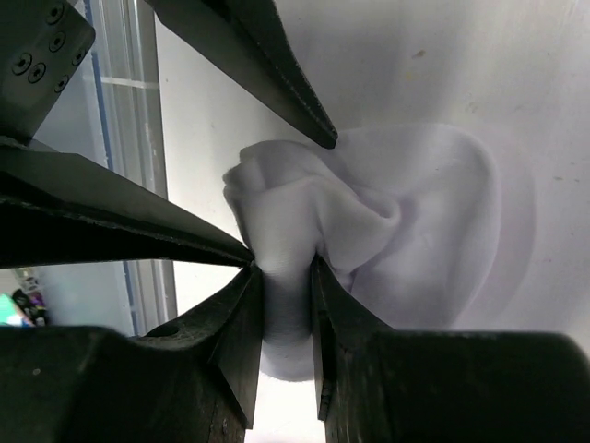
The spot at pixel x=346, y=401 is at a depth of 56 mm.
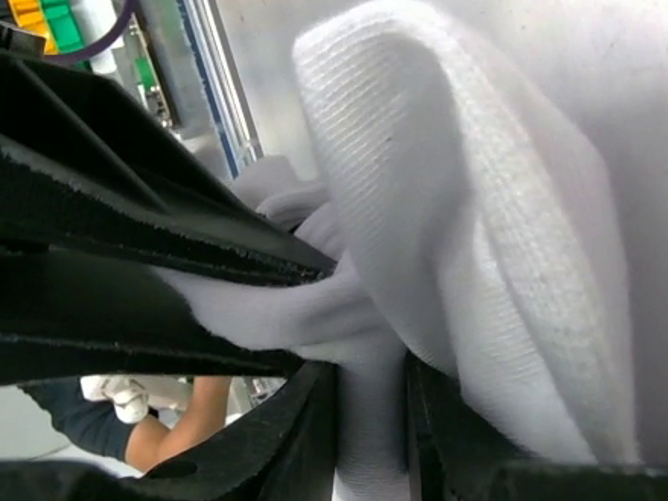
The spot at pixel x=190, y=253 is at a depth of 115 mm.
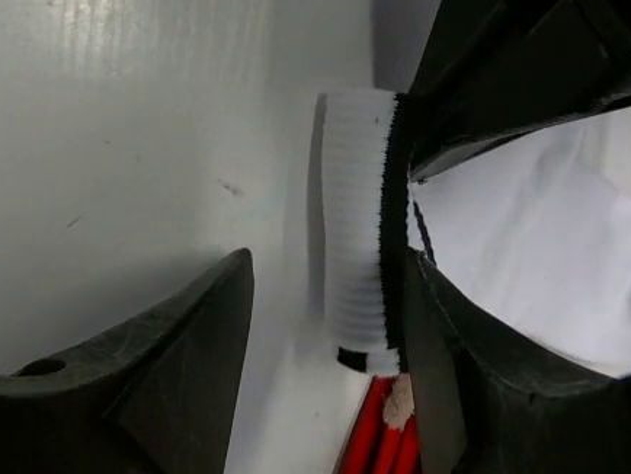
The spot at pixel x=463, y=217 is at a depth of 208 mm.
